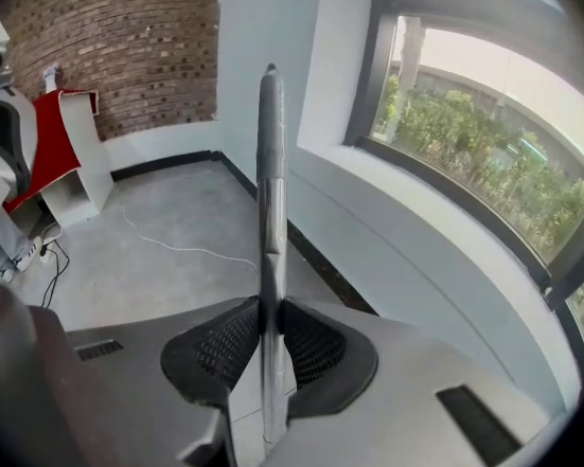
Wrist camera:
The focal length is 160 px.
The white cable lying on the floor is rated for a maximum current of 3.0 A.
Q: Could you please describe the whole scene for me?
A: A gripper with two dark, textured pads holds a long, shiny, silver-coloured object upright in the middle of the view. Beyond it is a room with a grey floor, pale walls, a section of brick and a large window looking out on greenery. At the left, a red covering lies over a white piece of furniture, and part of a person's legs and shoes can be seen near some cables.
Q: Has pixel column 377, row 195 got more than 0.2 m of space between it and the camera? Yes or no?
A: yes
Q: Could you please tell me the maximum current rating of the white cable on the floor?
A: The white cable is rated for a maximum current of 3.0 A.
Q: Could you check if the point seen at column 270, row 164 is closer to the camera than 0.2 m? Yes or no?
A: yes
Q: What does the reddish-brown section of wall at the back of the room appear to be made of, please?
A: It appears to be made of brick.
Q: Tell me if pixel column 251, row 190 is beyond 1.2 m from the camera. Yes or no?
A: no
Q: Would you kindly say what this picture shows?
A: It shows a gripper holding a long, shiny, silver-coloured object upright in a room with a grey floor and a large window.
